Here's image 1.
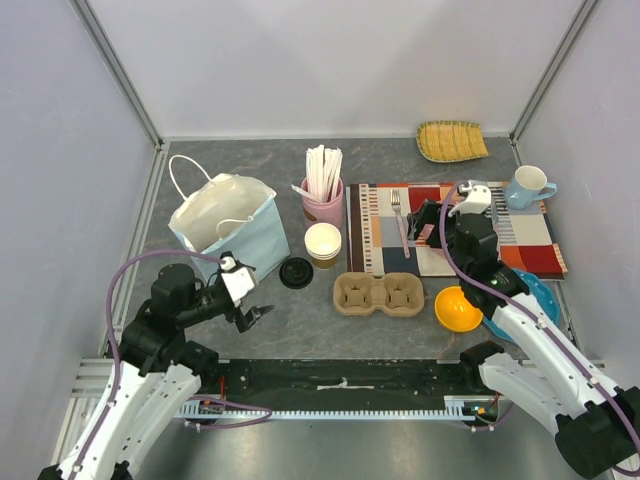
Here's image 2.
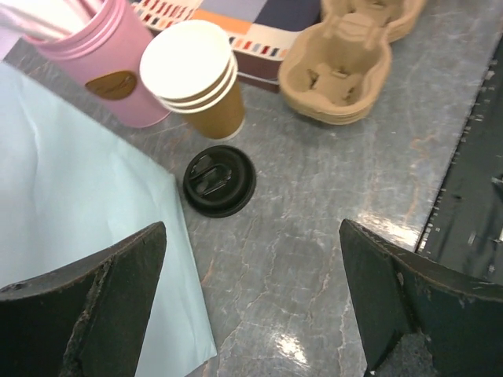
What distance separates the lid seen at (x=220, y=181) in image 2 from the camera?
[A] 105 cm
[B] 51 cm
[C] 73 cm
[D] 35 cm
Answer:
D
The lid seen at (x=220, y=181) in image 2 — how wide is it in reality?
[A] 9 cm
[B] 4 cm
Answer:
A
